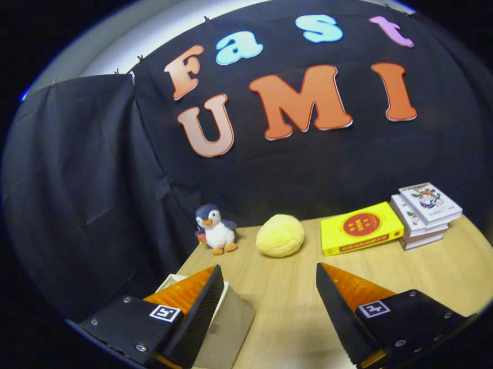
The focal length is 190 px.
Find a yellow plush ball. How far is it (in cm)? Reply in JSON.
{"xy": [280, 236], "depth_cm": 55.6}
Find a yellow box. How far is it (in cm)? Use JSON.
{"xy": [367, 226], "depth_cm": 51.9}
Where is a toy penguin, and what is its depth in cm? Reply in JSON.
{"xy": [217, 229], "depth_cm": 68.2}
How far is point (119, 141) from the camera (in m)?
0.775
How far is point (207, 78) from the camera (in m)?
0.675
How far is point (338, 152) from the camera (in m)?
0.679
